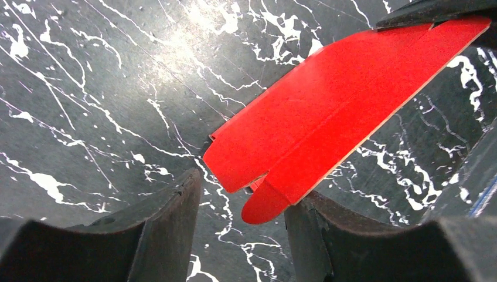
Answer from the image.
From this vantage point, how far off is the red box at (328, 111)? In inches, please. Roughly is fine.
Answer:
5
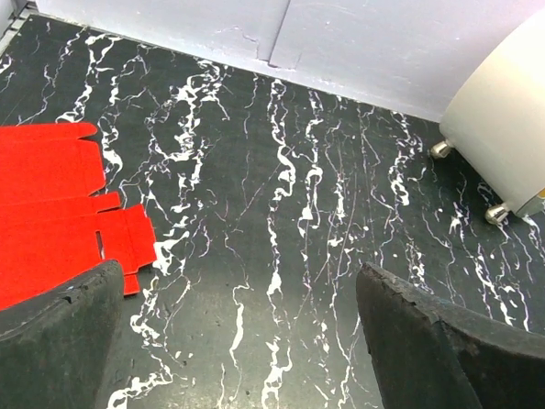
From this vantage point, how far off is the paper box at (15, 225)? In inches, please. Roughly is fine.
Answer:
15
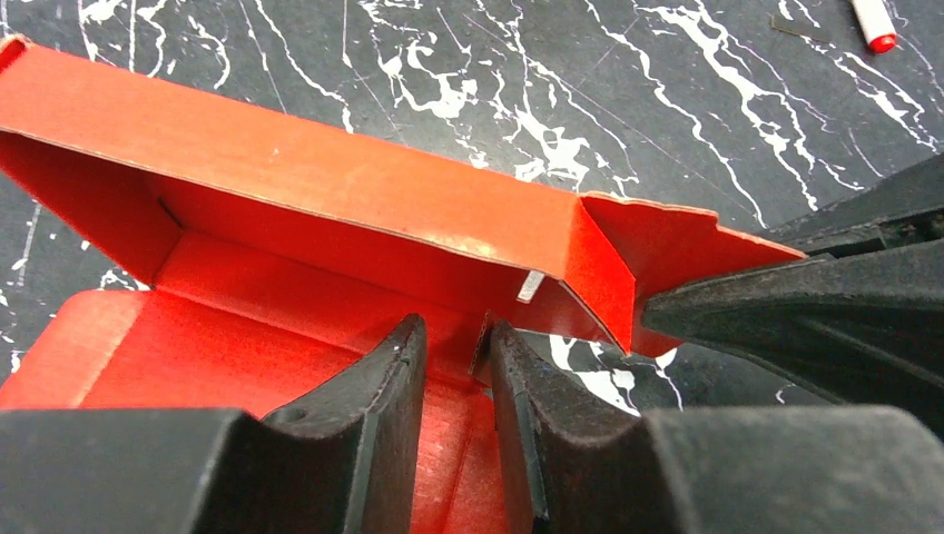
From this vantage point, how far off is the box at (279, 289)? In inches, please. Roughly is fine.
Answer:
6
